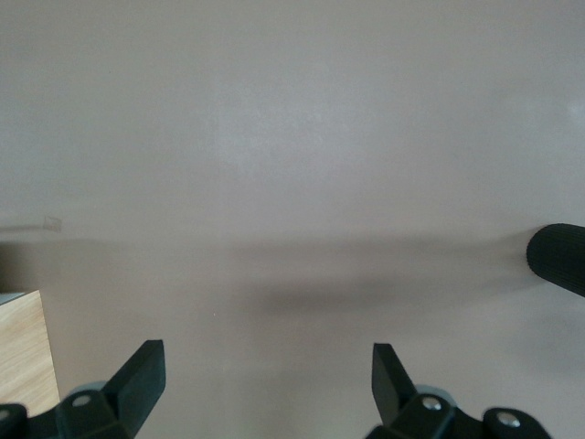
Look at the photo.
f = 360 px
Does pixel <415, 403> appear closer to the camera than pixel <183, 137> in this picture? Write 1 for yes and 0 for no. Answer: 1
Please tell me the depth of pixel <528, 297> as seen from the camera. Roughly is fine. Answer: 58 centimetres
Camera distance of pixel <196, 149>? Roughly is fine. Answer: 56 centimetres
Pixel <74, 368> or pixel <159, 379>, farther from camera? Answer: pixel <74, 368>
